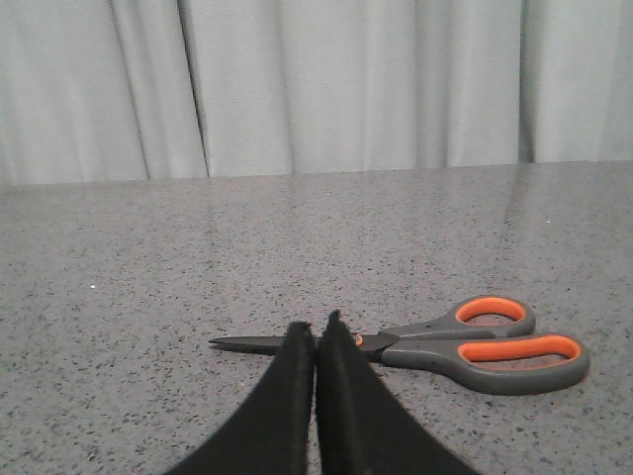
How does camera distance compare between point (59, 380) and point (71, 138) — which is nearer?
point (59, 380)

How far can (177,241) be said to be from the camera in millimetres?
422

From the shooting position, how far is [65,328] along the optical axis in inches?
11.87

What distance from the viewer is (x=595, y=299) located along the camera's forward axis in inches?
12.62

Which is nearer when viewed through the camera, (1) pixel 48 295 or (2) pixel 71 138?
(1) pixel 48 295

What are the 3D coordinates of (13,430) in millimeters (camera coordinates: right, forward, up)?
(-139, 224, -97)

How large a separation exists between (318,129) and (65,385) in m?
0.430

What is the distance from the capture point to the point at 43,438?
21.9 cm

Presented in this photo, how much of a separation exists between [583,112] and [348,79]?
296mm

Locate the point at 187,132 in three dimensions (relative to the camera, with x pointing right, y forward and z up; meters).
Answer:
(-0.153, 0.575, 0.101)

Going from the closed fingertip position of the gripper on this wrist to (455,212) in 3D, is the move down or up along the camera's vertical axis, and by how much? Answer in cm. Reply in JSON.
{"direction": "up", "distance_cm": 3.9}

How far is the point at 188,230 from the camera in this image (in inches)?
17.62

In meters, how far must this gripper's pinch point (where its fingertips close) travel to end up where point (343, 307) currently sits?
0.203

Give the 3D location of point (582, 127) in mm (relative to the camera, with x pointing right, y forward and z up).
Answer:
(333, 619, 114)

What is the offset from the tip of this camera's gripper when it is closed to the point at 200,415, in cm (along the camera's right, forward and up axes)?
(-5.5, 11.4, -6.0)

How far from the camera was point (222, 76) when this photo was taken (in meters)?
0.553

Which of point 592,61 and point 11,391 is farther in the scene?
point 592,61

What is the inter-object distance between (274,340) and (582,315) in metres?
0.191

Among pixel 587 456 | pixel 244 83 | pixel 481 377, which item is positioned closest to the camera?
pixel 587 456

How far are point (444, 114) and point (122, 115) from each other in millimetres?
386

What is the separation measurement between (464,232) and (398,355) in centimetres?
20.0

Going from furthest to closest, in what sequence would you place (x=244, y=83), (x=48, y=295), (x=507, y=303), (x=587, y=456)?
(x=244, y=83)
(x=48, y=295)
(x=507, y=303)
(x=587, y=456)

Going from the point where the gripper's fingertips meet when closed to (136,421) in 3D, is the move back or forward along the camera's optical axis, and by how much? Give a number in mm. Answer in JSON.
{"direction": "forward", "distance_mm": 112}

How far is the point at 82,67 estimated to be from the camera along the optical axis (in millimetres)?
540

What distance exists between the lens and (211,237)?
0.429 meters

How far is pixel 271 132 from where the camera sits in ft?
1.925

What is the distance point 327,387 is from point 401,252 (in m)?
0.308
